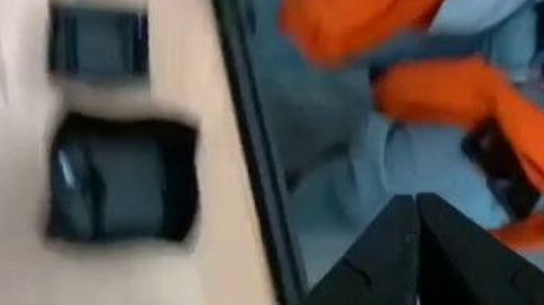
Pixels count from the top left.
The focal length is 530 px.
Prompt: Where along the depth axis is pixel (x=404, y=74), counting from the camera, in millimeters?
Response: About 773mm from the camera.

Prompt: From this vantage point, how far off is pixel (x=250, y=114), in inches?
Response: Depth: 16.0in.

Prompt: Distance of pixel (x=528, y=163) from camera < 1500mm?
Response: yes

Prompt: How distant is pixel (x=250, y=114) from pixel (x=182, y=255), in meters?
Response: Roughly 0.114m.

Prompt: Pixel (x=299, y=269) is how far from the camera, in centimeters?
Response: About 39.1cm from the camera.

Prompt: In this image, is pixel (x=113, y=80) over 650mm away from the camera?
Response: no

